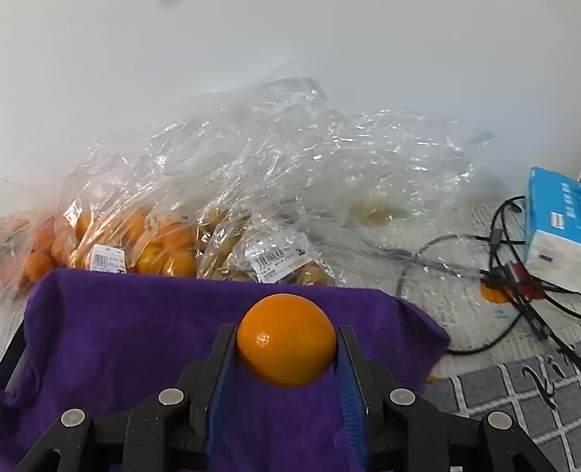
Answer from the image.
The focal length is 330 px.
Identify whichever of point [110, 207] and the tissue pack at pixel [562, 234] lies farther from the camera. Format: JSON
Answer:
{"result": "point [110, 207]"}
How far away does point [224, 388] sit from the point where this was shot in centimetres? Round it. Format: JSON
Answer:
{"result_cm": 8}
Which of these is closer to the viewer: point [265, 314] or the plain white wall at pixel [280, 46]? Format: JSON
Answer:
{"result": "point [265, 314]"}
camera-to-point [215, 196] minus camera-to-point [443, 130] in centimetres? Round it. Format: JSON
Answer:
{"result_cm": 8}
From this vantage point, how far off is point [62, 235] in centimetres? Round it. Format: JSON
Answer:
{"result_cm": 32}
Range to point [546, 245] in centimetres? Round it. Format: JSON
Answer:
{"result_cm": 24}
Estimate how far point [215, 196] lies from the plain white wall at pixel [280, 46] in the physical scene. (in centimetres) Round it. Format: JSON
Answer:
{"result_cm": 16}
